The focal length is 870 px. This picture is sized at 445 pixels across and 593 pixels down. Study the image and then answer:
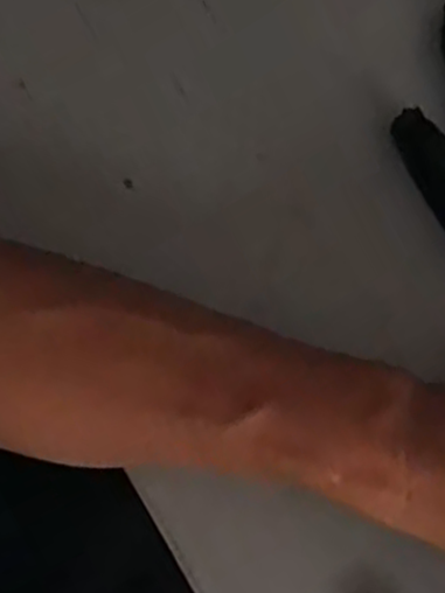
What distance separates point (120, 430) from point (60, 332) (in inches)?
1.46

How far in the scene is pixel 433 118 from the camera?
342mm

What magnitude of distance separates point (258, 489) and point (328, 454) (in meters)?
0.054

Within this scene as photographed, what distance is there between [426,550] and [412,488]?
0.057m

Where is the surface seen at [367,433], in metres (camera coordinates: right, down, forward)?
(0.044, 0.042, 0.261)

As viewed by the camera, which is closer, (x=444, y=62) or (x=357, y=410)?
(x=357, y=410)

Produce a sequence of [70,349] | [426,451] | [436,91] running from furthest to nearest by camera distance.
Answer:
[436,91], [70,349], [426,451]

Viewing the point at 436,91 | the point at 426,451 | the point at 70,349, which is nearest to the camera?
the point at 426,451

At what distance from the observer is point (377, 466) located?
10.14 inches

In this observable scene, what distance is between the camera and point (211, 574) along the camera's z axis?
0.999ft

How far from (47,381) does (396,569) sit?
13.6 centimetres

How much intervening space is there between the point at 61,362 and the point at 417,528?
0.403 feet

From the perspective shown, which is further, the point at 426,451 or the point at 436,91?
the point at 436,91

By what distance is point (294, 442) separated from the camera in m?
0.265

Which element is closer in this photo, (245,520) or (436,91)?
(245,520)

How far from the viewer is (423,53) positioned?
1.153ft

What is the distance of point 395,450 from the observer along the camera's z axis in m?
0.258

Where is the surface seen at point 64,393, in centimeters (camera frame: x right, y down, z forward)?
(-5.0, 3.1, 28.1)

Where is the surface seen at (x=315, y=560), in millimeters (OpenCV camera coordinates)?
(33, 94, 301)

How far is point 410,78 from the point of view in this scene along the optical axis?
0.347 metres

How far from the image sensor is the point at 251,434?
0.880 ft

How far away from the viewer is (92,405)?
0.281m
